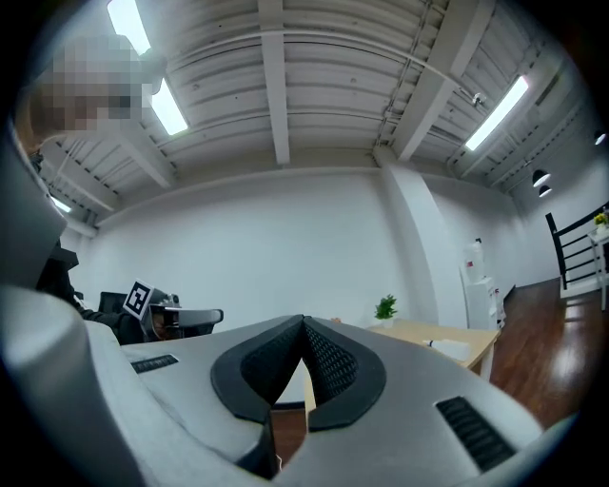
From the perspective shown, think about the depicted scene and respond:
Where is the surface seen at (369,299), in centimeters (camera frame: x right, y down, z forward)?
(72.7, 60.2, 145.0)

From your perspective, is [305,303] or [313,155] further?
[313,155]

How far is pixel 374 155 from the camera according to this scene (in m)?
2.100

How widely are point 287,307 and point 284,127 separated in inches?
78.24

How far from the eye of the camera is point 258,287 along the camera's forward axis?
1.451 metres

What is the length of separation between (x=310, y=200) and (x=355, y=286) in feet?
3.958

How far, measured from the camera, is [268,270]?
151.9 cm

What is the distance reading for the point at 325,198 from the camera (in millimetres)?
1879

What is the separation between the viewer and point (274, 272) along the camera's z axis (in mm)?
1515

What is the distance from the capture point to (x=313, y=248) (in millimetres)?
1628

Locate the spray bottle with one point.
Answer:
(453, 348)

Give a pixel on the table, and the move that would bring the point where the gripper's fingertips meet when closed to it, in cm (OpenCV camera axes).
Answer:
(419,333), offset (88.4, 62.3, 71.0)

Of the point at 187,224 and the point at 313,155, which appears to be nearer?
the point at 187,224

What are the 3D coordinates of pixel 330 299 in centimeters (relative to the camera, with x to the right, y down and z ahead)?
(28.2, 57.1, 143.8)

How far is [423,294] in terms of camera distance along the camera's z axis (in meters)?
1.389

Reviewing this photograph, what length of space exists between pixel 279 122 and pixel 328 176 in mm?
1021

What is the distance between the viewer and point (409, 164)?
1.887 m

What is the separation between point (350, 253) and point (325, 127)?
179.9 cm
